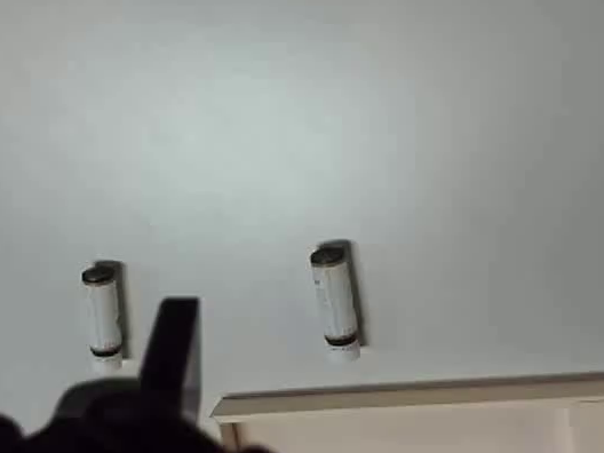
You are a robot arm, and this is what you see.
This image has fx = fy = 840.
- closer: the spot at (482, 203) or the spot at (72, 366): The spot at (482, 203).
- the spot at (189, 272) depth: 59.5 cm.
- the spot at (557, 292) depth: 54.6 cm.
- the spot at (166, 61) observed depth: 54.6 cm.
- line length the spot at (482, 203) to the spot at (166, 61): 22.3 cm.
